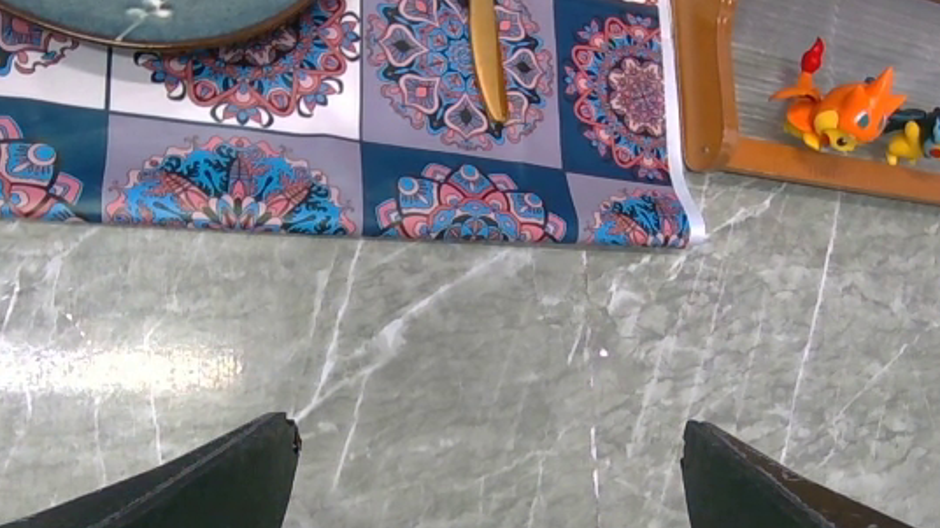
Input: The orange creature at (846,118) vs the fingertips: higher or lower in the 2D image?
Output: Higher.
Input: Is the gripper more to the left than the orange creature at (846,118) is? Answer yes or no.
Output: Yes.
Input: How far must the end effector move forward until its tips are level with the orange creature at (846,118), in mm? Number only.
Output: 274
